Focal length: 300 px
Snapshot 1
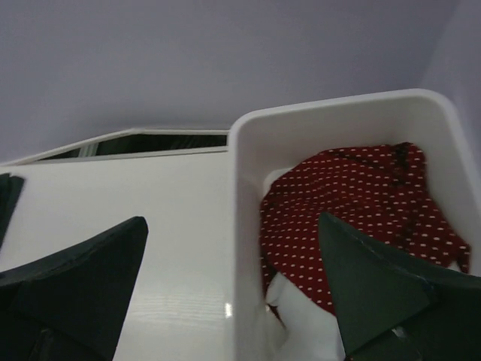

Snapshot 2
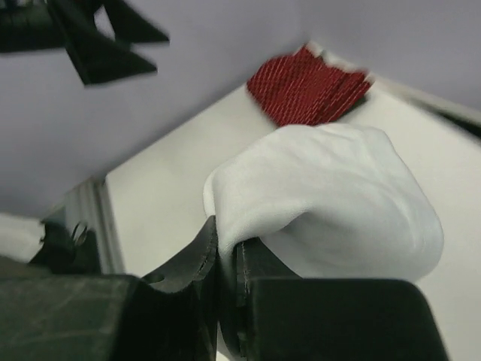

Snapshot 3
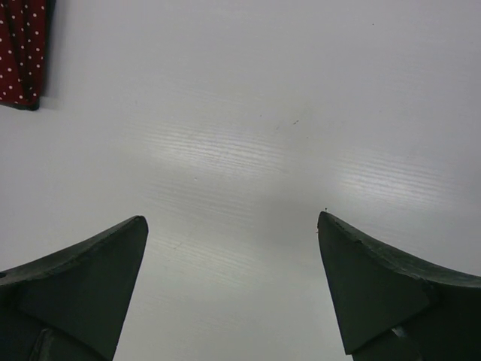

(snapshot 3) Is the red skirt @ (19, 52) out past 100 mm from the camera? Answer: Yes.
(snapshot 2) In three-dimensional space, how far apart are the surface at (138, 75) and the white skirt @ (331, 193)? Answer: Estimated: 306 mm.
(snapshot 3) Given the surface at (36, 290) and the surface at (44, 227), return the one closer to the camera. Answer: The surface at (36, 290) is closer.
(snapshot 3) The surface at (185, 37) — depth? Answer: Estimated at 317 mm.
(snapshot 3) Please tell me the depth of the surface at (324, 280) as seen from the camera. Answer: Close to 297 mm.
